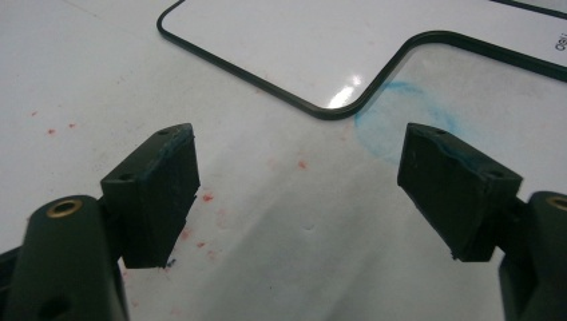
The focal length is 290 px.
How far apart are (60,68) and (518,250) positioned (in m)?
0.26

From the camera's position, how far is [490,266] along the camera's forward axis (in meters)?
0.10

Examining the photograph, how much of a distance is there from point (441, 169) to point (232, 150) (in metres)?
0.09

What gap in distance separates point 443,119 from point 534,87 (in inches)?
1.87

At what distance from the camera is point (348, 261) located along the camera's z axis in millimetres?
110

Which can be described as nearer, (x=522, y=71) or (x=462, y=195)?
(x=462, y=195)

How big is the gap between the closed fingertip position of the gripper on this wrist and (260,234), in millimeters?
40

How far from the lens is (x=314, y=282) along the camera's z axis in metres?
0.11

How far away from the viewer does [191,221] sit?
12.7cm

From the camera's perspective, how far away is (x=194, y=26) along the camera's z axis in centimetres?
19.4

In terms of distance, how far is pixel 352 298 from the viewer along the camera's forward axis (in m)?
0.10

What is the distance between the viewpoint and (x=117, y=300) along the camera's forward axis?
4.9 centimetres

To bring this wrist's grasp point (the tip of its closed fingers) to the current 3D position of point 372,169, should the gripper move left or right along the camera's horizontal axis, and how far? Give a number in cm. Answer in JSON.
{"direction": "right", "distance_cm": 3.4}

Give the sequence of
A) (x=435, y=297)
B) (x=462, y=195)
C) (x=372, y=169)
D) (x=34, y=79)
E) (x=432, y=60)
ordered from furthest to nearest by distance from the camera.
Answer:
(x=34, y=79)
(x=432, y=60)
(x=372, y=169)
(x=435, y=297)
(x=462, y=195)

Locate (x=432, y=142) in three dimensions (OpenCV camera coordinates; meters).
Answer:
(0.045, -0.005, 0.087)

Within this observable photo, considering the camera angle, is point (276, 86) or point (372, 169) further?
point (276, 86)

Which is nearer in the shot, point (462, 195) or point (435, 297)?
point (462, 195)

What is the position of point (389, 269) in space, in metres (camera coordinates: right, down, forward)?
(0.039, 0.040, 0.107)

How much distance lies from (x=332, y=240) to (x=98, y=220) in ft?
0.27

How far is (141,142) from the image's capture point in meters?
0.15

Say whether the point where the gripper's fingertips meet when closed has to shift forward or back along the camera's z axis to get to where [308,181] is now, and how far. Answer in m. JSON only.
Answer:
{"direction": "forward", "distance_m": 0.022}

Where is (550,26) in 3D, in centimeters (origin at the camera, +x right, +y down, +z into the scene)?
(13.8, -7.0, 15.0)

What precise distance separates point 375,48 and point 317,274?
12.2 cm

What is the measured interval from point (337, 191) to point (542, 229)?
72 mm

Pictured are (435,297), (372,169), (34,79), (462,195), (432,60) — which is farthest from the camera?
(34,79)

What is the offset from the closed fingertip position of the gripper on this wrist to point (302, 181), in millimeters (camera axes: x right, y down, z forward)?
(4, 14, 22)

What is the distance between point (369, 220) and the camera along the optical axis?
11.7 centimetres
